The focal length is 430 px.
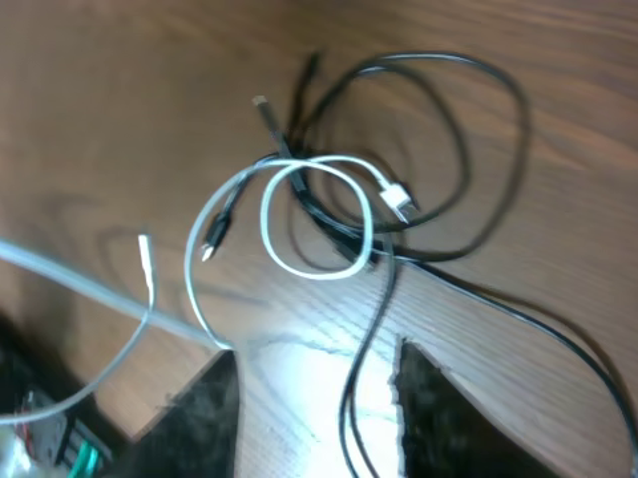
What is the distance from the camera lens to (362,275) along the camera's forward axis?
1.057 ft

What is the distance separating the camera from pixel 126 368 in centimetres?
42.6

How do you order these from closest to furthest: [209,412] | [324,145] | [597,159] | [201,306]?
[209,412] < [597,159] < [324,145] < [201,306]

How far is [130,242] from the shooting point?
423mm

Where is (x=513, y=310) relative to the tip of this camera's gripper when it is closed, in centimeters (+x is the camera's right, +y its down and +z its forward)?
(12.7, 1.1, 18.3)

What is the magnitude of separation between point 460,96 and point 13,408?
1.725ft

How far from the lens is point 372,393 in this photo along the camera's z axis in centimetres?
31.9

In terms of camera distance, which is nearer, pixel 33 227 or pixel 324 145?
pixel 324 145

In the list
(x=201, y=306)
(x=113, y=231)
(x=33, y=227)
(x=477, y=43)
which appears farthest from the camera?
(x=33, y=227)

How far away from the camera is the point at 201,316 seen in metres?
0.39

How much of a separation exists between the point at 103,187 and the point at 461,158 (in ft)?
1.15

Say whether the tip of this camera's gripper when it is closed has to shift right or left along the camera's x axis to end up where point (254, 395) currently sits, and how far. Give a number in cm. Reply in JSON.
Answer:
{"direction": "left", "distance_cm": 5.2}

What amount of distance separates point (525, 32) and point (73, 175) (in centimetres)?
44.2

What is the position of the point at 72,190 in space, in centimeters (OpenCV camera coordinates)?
(-26.8, -5.3, 45.9)

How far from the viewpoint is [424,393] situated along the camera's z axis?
7.2 centimetres

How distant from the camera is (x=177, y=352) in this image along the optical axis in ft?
1.30

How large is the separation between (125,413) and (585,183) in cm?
44.4

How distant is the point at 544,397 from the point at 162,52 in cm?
42.2

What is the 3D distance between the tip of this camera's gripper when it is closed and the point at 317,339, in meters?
0.25

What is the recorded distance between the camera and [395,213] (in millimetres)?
311

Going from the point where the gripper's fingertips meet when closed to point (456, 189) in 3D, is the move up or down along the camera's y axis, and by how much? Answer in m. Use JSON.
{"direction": "up", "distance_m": 0.068}

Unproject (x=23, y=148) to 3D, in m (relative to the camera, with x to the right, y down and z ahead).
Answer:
(-0.351, -0.108, 0.497)

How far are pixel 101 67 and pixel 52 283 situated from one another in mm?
243

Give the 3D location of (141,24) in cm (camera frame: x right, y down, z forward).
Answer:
(-17.5, -21.1, 41.5)

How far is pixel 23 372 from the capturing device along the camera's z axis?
0.46 metres

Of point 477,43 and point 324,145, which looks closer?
point 477,43

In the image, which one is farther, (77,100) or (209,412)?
(77,100)
